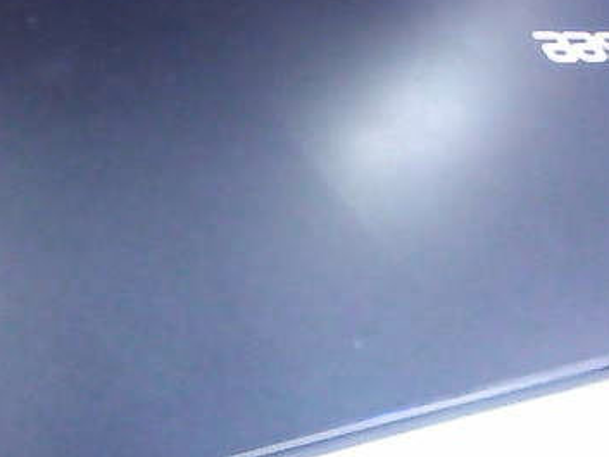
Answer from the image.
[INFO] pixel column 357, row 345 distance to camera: 12.0 centimeters
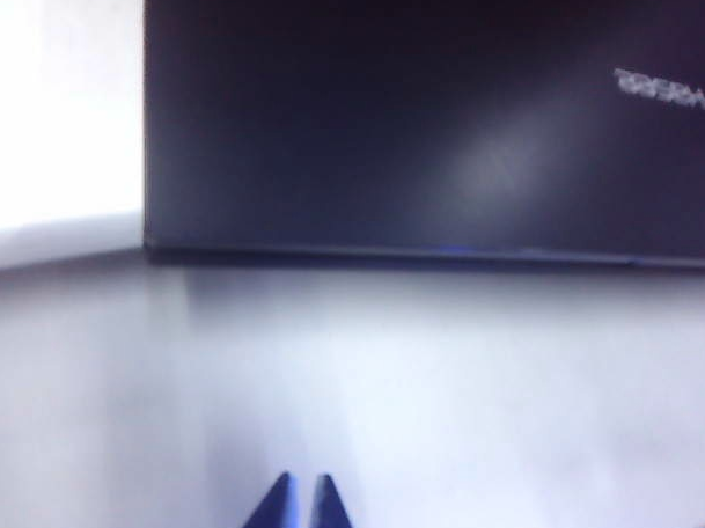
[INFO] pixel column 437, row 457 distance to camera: 18.6 centimeters
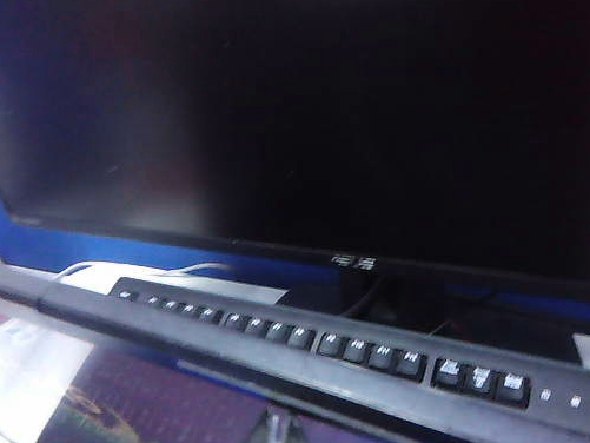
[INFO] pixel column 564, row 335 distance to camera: 41.0 centimeters
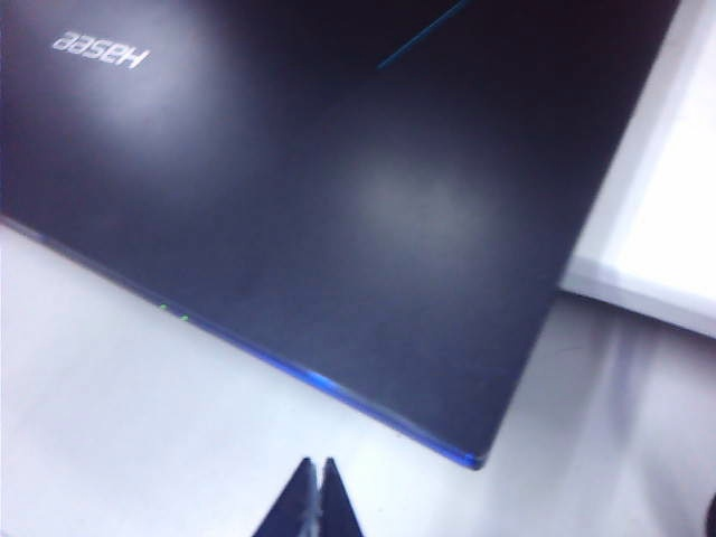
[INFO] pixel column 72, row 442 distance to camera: 19.0 centimeters
